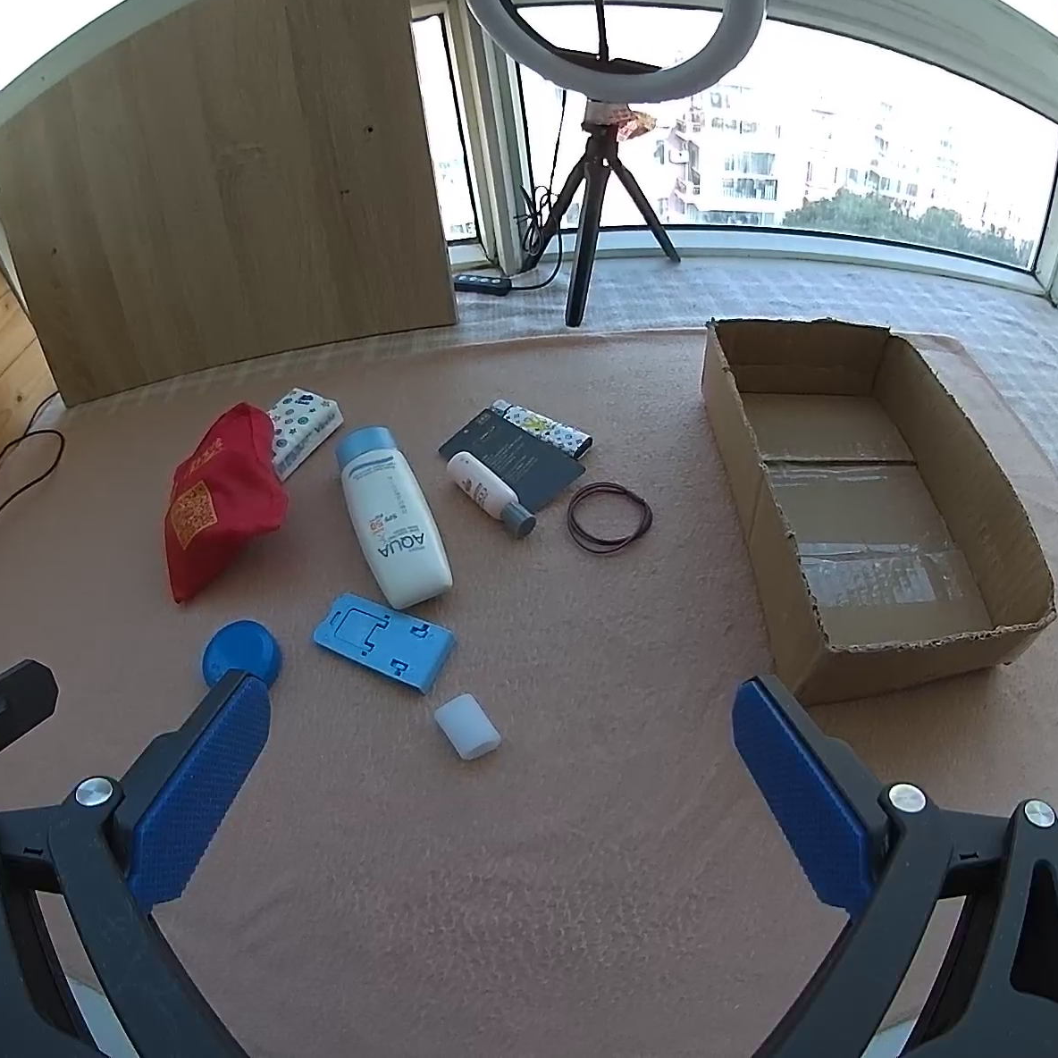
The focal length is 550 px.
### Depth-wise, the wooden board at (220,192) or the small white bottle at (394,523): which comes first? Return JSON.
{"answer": "small white bottle"}

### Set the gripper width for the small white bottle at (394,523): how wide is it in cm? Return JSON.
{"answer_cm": 4.6}

